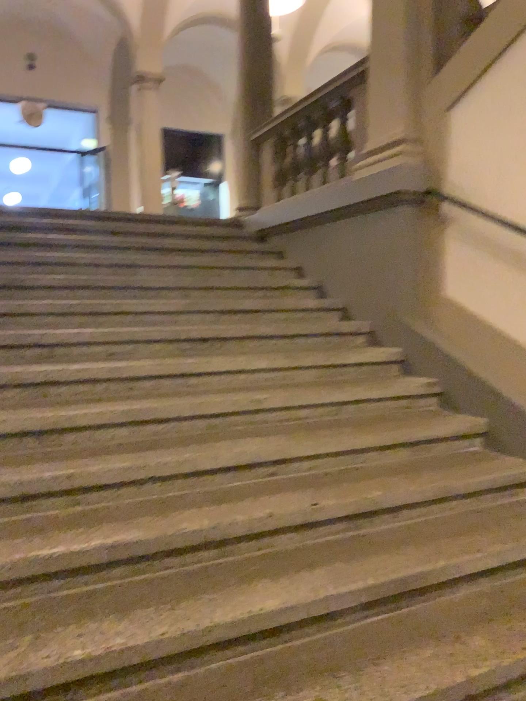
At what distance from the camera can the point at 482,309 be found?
3.13 metres

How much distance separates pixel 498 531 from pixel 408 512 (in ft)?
1.16

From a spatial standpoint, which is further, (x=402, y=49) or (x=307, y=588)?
(x=402, y=49)

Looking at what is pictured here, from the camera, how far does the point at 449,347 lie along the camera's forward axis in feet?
10.9

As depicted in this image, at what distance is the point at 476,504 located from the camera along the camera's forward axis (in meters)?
2.53

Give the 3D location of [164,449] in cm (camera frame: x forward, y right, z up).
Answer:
(245, -41, -45)

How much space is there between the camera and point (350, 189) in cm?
375

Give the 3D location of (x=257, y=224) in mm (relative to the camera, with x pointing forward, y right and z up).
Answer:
(4949, -37, 1004)

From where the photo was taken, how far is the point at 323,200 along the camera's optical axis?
4.08m

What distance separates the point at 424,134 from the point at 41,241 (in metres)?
2.80

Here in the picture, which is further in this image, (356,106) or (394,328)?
(356,106)

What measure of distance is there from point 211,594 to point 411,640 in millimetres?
643

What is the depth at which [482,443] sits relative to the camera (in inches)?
115

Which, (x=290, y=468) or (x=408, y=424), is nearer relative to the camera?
(x=290, y=468)

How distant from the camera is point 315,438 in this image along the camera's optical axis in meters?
2.69

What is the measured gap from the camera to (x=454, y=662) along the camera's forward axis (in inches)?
68.5

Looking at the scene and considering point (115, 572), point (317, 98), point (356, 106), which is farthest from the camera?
point (317, 98)

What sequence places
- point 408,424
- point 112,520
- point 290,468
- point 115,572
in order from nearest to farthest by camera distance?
point 115,572 < point 112,520 < point 290,468 < point 408,424

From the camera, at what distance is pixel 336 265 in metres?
4.09

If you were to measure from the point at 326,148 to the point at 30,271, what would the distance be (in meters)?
2.48

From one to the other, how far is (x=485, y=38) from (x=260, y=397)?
220cm

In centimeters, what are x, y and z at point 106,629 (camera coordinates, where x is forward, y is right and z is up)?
(163, -43, -80)

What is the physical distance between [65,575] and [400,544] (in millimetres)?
1181
